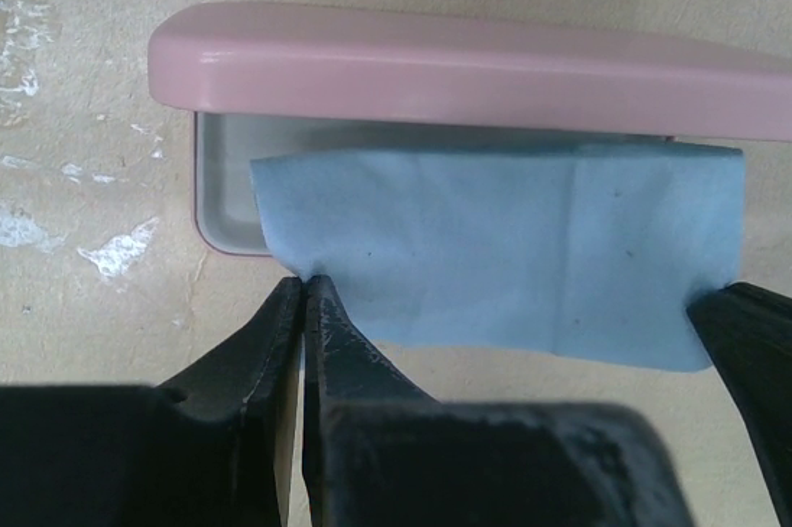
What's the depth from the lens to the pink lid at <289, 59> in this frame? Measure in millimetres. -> 106
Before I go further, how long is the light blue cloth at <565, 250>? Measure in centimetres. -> 12.0
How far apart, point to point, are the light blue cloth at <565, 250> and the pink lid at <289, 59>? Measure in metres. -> 0.097
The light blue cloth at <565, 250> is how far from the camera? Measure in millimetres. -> 156
